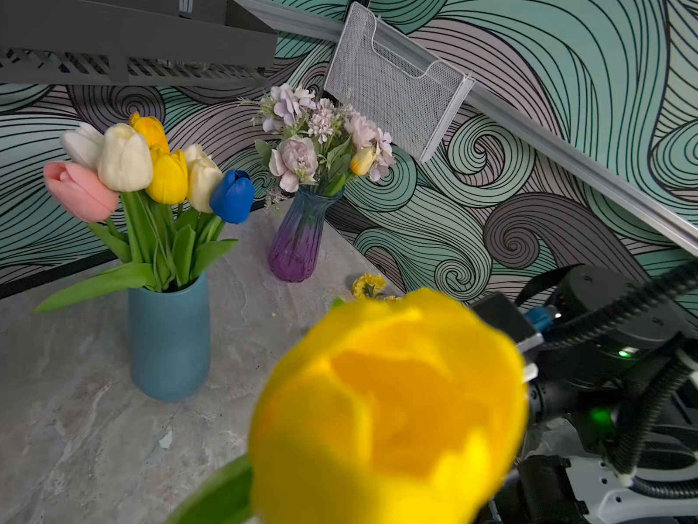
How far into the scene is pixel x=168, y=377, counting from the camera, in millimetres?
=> Pixel x=168, y=377 sits about 364 mm away.
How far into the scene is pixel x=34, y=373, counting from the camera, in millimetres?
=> Pixel x=34, y=373 sits about 369 mm away.
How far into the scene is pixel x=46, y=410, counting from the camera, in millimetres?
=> Pixel x=46, y=410 sits about 351 mm away.
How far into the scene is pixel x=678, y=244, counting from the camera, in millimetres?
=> Pixel x=678, y=244 sits about 478 mm away.
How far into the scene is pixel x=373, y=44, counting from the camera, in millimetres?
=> Pixel x=373, y=44 sits about 574 mm away.
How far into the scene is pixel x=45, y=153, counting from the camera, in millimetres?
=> Pixel x=45, y=153 sits about 392 mm away.
